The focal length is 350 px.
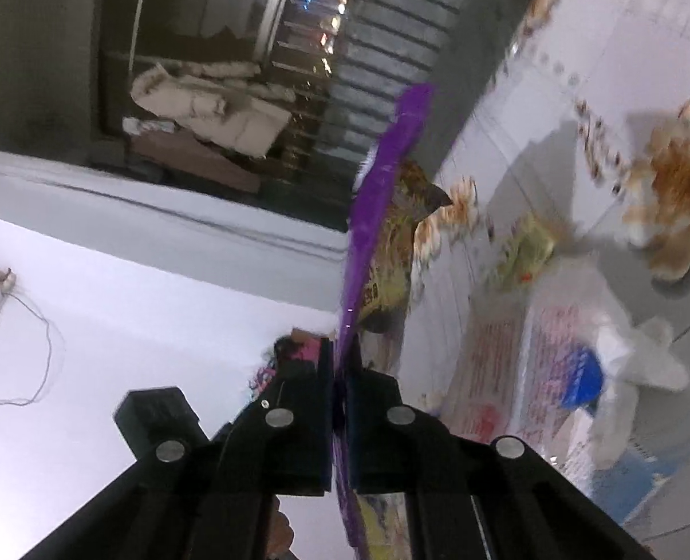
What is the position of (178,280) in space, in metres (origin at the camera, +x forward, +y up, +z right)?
(1.303, -0.005, -0.665)

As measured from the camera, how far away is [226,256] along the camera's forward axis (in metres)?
1.411

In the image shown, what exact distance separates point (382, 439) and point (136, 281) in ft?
4.966

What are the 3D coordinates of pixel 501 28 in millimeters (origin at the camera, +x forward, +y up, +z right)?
(1146, 1095, 706)

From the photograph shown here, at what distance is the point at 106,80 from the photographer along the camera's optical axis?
6.346ft

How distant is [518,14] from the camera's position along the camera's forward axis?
3.336 feet

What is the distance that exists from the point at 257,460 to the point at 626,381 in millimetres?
195

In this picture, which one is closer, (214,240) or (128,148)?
(214,240)

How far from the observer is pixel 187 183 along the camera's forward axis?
1.901 m

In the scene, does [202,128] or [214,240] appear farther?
[202,128]

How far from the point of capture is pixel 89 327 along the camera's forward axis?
151.5 cm

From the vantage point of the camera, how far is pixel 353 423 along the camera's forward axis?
3.29 inches

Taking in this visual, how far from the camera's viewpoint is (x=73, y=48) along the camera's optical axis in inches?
63.24

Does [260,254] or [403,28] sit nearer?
[260,254]

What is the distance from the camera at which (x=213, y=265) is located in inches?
53.87

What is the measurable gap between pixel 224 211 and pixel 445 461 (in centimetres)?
145.8

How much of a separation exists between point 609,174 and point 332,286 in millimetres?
1363

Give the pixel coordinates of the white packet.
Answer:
(540,372)
